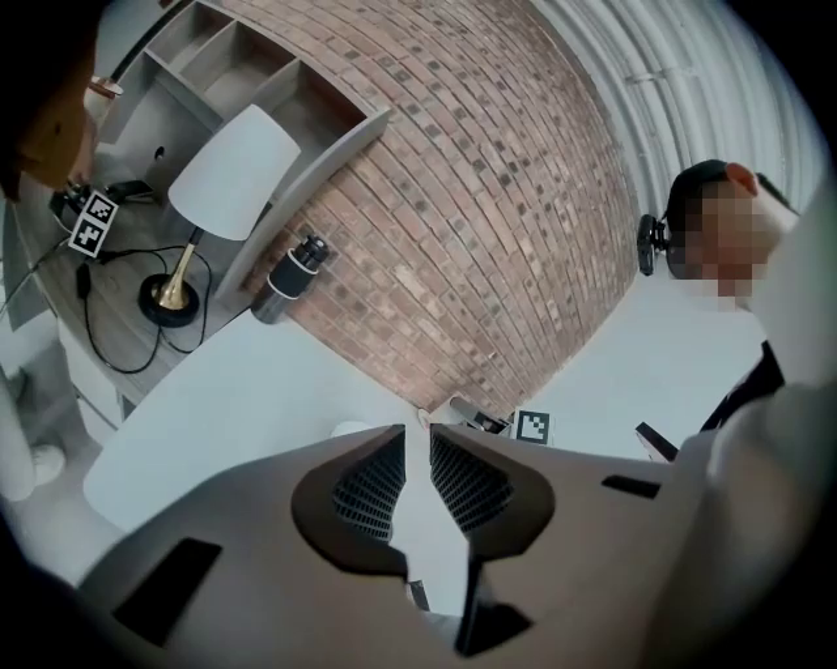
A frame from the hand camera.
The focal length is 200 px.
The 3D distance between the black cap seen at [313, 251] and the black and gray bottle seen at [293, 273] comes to 6.8 cm.
